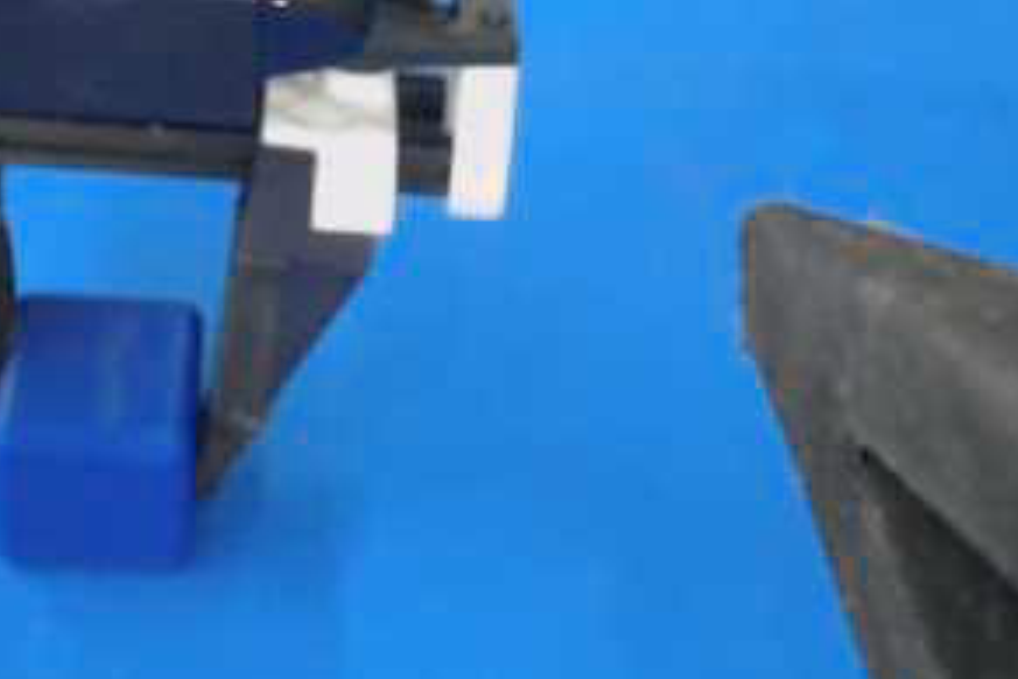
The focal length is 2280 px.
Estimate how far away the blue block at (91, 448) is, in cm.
44.8
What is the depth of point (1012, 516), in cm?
10.8
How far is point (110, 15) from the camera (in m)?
0.335
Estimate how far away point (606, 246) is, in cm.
53.8
